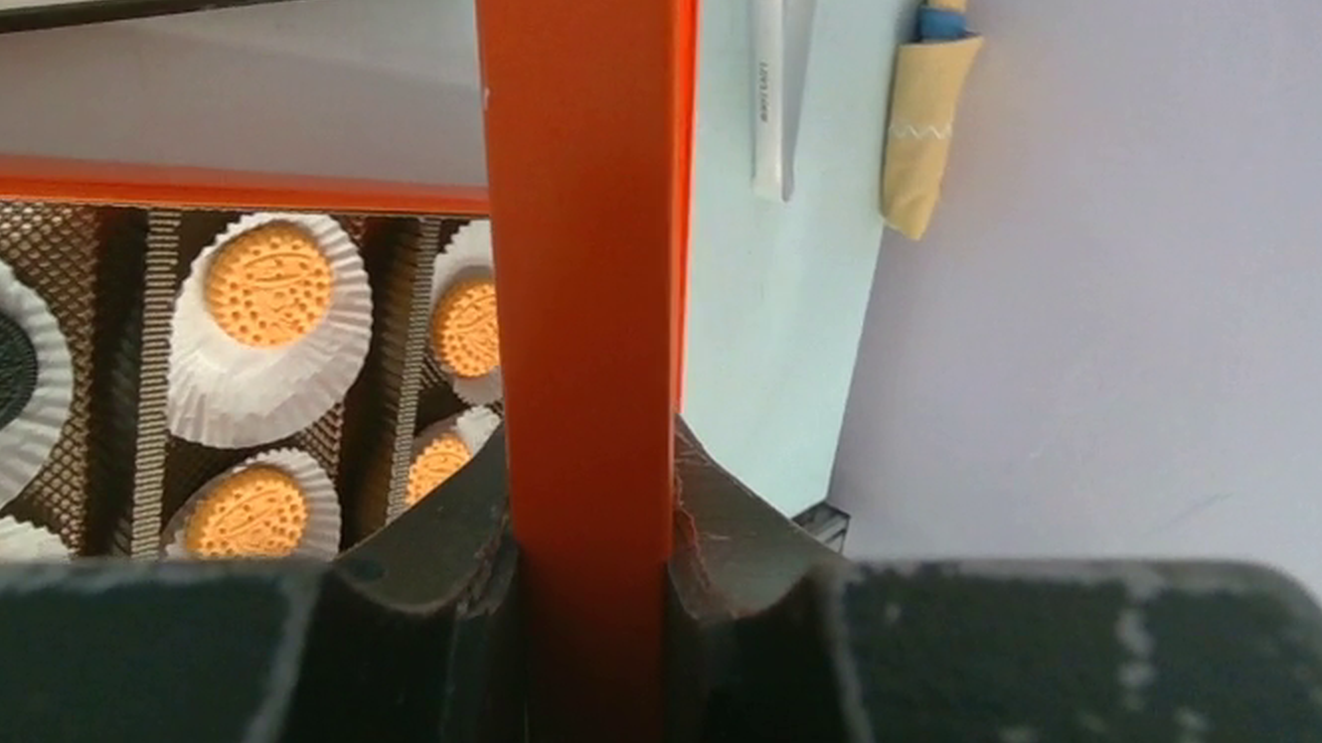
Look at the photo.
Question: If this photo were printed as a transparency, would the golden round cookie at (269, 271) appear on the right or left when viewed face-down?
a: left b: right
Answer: b

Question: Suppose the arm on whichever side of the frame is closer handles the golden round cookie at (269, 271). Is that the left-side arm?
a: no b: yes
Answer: b

